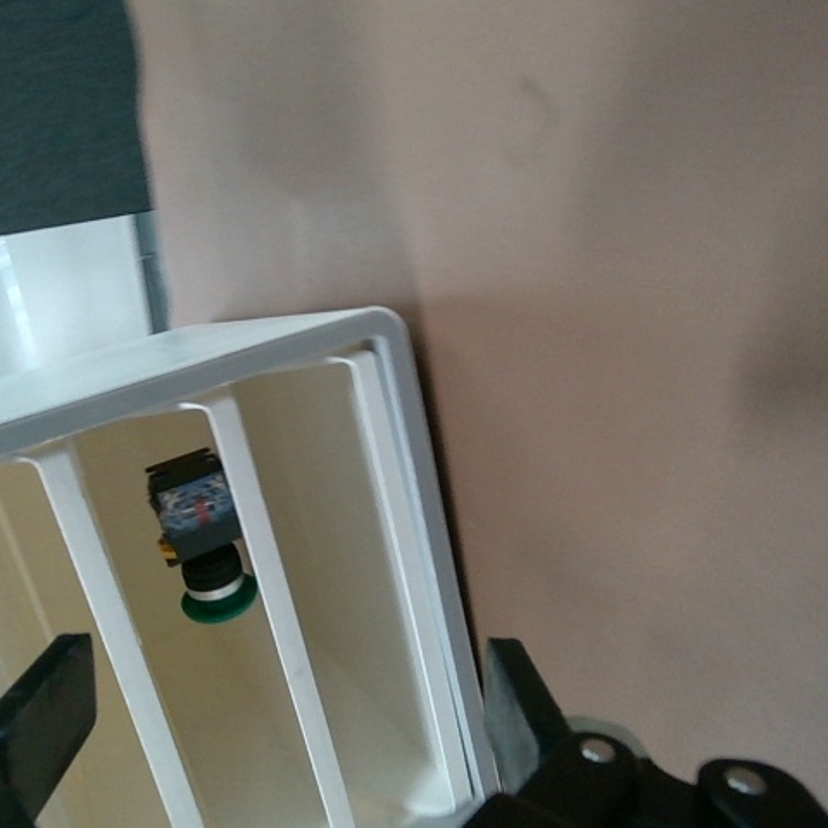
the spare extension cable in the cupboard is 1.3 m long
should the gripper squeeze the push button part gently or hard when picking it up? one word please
gently
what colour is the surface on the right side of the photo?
pinkish beige
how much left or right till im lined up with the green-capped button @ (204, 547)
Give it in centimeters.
My estimate is 4.9 cm to the left.
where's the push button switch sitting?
inside the white divided container
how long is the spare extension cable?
the spare extension cable is 1.3 m long.
